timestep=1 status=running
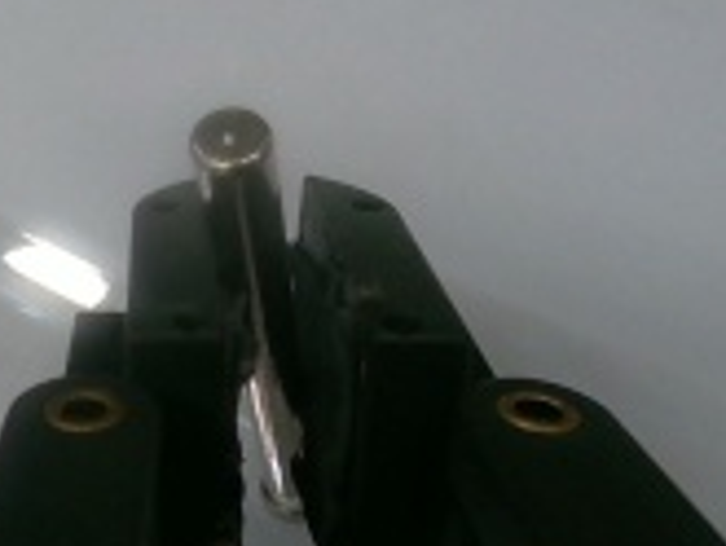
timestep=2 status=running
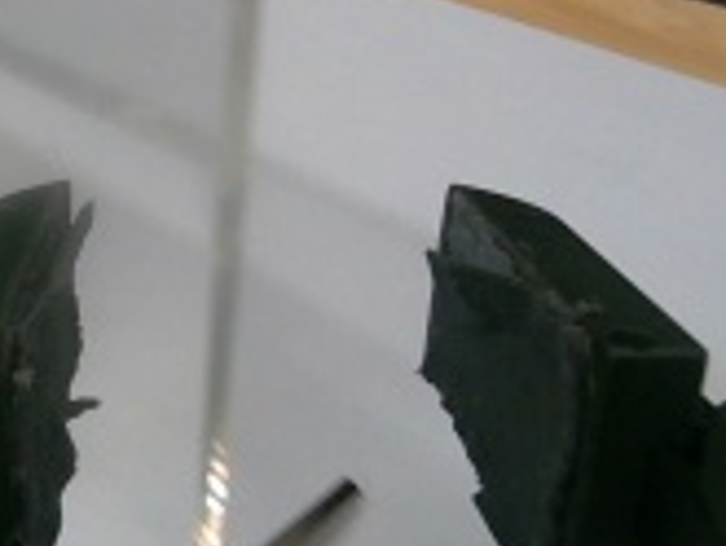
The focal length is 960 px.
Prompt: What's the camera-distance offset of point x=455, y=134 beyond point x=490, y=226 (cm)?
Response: Approx. 22.5 centimeters

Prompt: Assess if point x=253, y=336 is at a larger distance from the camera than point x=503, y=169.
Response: No

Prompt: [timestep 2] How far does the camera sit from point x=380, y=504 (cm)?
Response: Approx. 22.0 centimeters

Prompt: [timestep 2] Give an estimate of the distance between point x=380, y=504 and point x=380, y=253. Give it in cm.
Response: Approx. 8.1 centimeters

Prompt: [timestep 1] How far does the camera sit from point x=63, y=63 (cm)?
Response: Approx. 17.2 centimeters

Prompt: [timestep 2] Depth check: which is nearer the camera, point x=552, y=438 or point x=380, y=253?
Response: Point x=552, y=438

